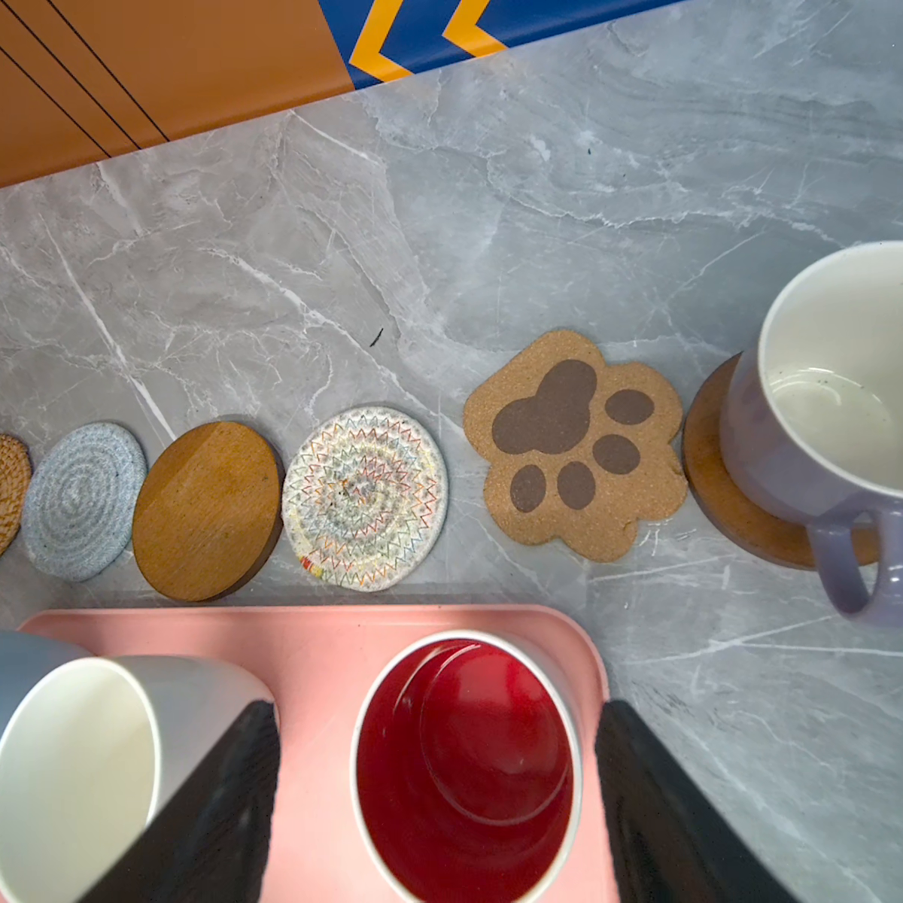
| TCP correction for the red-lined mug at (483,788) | Right 20 millimeters, down 159 millimeters. |
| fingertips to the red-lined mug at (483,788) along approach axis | 82 millimeters. |
